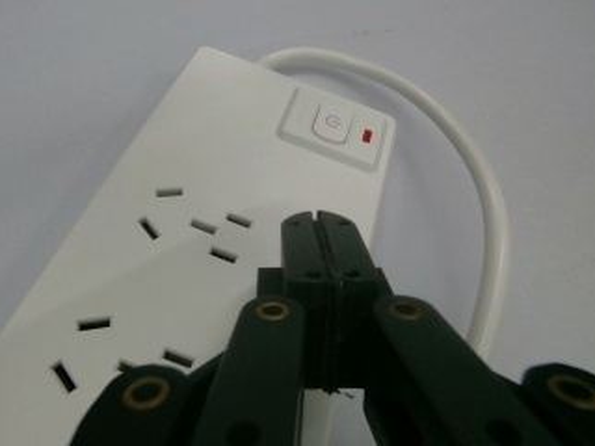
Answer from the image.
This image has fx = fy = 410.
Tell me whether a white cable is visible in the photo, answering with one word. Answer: Yes
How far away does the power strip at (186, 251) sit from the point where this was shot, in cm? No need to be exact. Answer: ~12 cm
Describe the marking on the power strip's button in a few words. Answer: A power symbol
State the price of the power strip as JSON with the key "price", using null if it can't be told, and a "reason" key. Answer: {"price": null, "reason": "The price can't be told from the photo."}
